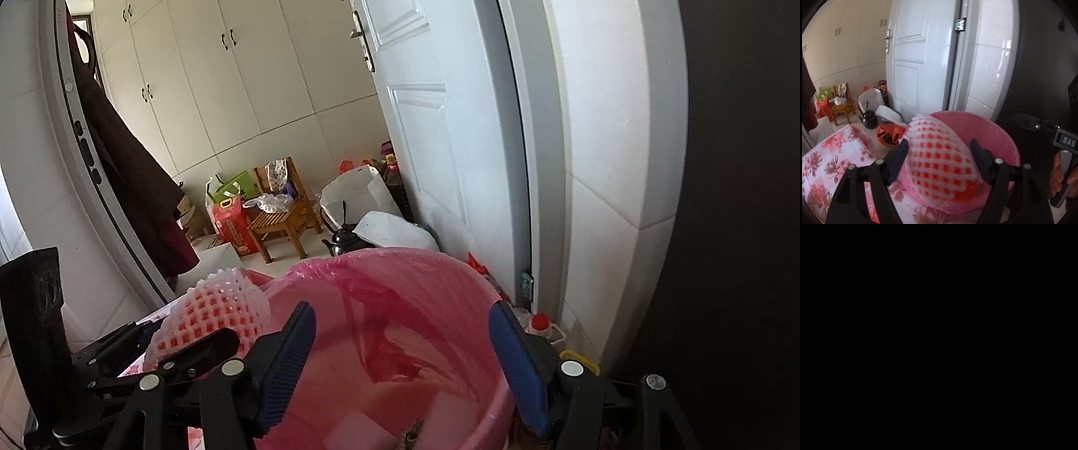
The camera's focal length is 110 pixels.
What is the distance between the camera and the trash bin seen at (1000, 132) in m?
The camera is 0.24 m from the trash bin seen at (1000, 132).
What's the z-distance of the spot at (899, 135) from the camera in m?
Approximately 0.89 m.
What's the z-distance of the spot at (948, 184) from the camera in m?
Its depth is about 0.08 m.
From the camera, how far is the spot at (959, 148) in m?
Roughly 0.11 m.
